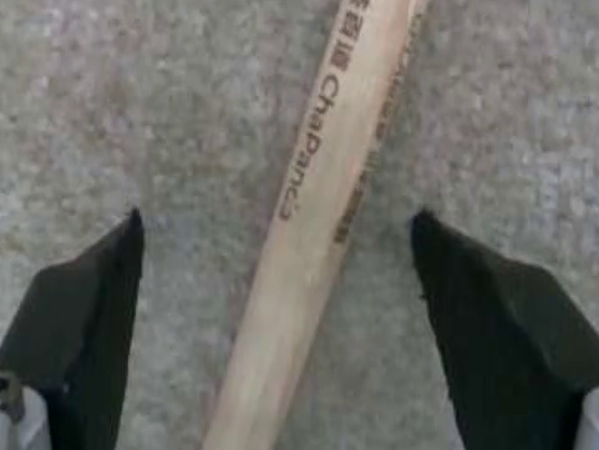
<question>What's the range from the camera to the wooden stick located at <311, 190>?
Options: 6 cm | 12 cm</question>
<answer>12 cm</answer>
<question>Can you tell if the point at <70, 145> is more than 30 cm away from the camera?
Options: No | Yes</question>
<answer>No</answer>
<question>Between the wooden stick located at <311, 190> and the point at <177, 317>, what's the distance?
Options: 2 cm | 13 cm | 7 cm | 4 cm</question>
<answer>4 cm</answer>
